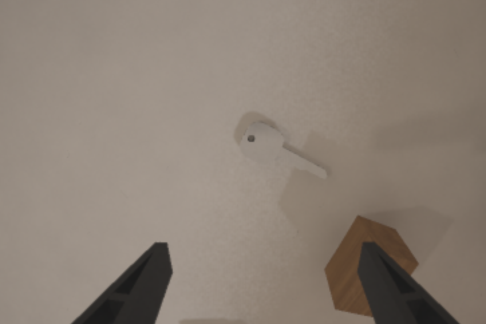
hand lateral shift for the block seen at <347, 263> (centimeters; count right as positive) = +5
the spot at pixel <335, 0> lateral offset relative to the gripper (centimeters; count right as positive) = +4
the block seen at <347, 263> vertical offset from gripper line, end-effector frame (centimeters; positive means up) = -5
